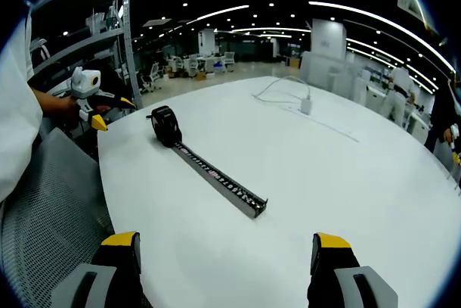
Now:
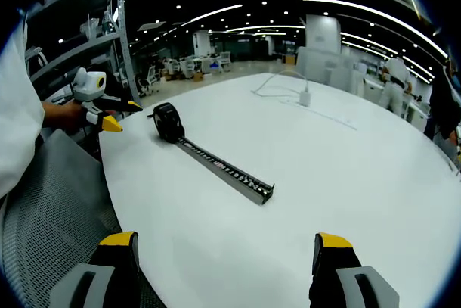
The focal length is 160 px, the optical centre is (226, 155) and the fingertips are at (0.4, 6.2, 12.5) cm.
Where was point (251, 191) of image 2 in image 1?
[244, 204]
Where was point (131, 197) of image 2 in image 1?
[127, 200]
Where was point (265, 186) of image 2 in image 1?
[259, 200]
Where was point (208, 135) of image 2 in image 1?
[205, 141]
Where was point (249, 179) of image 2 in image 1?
[242, 192]
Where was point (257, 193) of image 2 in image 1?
[250, 206]
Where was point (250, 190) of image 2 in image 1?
[243, 203]
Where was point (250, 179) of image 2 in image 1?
[244, 192]
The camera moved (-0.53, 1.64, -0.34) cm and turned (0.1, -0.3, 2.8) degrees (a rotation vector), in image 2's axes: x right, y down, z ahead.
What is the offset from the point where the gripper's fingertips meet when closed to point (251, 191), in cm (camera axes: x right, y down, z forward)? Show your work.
Same point in image 1: (244, 204)
Lens distortion: too large to triangulate
Depth by eye ≈ 21.7 cm
Right of the camera = (x − centre x) × depth / focal length = (251 − 226) × 21.7 / 160 = 3.4 cm
Down from the camera = (y − centre y) × depth / focal length = (191 − 155) × 21.7 / 160 = 4.9 cm
From the fingertips = (right, down, depth) − fingertips = (3.4, 4.9, 21.7) − (0.4, 6.2, 12.5) = (3.0, -1.3, 9.2) cm
Is that point where the fingertips would close? no
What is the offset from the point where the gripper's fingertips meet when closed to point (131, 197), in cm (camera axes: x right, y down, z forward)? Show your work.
Same point in image 1: (127, 200)
Lens distortion: too large to triangulate
Depth by eye ≈ 22.3 cm
Right of the camera ≈ -15.4 cm
Down from the camera ≈ 6.8 cm
From the fingertips = (right, down, depth) − fingertips = (-15.4, 6.8, 22.3) − (0.4, 6.2, 12.5) = (-15.8, 0.6, 9.8) cm
Is that point where the fingertips would close? no
